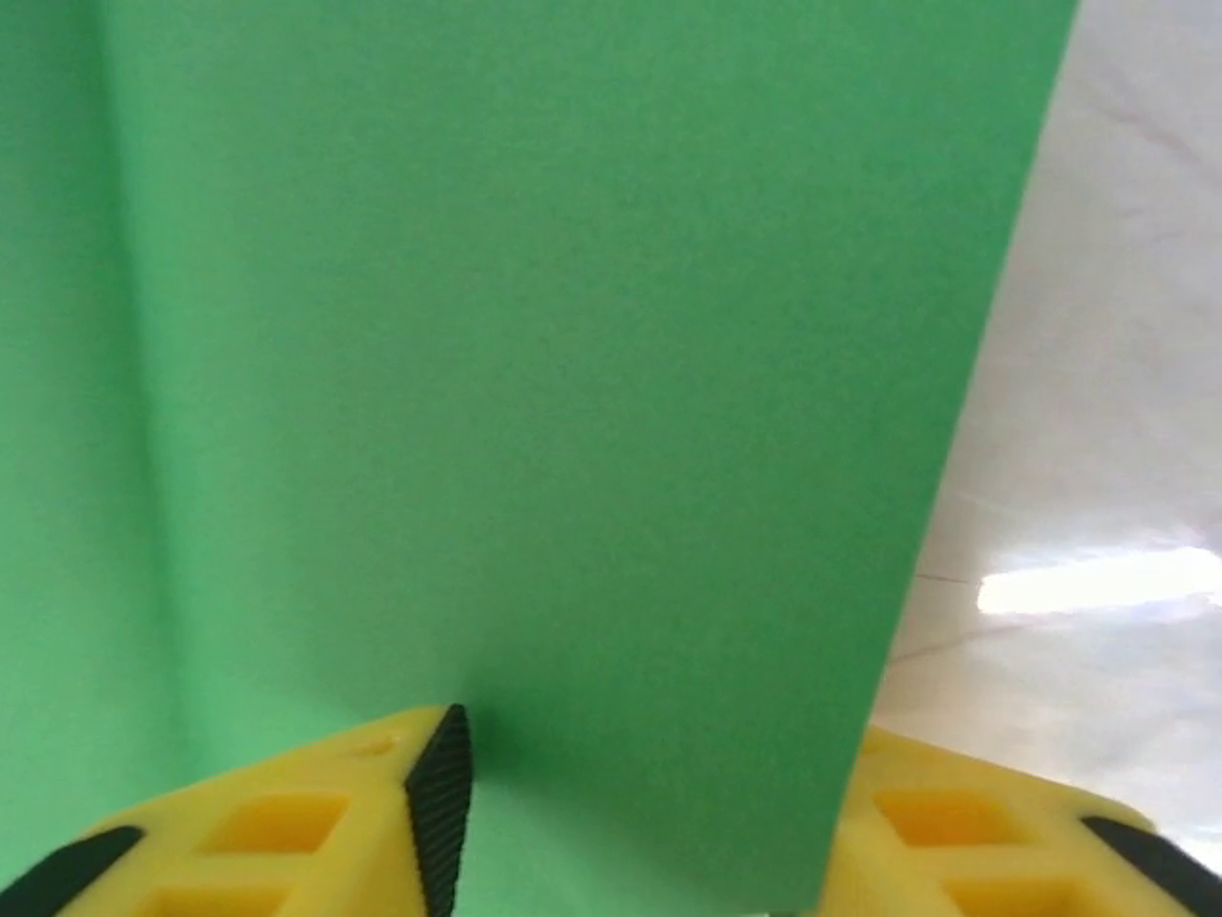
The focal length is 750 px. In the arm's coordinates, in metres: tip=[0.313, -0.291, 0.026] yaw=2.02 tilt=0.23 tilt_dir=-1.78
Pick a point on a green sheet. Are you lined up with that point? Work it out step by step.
Green sheet: at (554, 323)
Where the gripper would land: (615, 711)
Error right in the picture ≈ -0.008 m
Error up in the picture ≈ 0.050 m
Picture right, in the arm's axes = (cos(yaw), sin(yaw)) = (cos(2.02), sin(2.02)) = (-0.434, 0.901)
Picture up, in the arm's axes = (-sin(yaw), cos(yaw)) = (-0.901, -0.434)
Move = error right × picture right + error up × picture up = -0.008 × (-0.434, 0.901) + 0.050 × (-0.901, -0.434) = (-0.042, -0.029) m
Goal = tip + move = (0.313, -0.291) + (-0.042, -0.029) = (0.271, -0.320) m
Distance to move = √((-0.042)² + (-0.029)²) = 0.051 m
Lined up (within 0.02 m)? 0.051 ≥ 0.02, so no
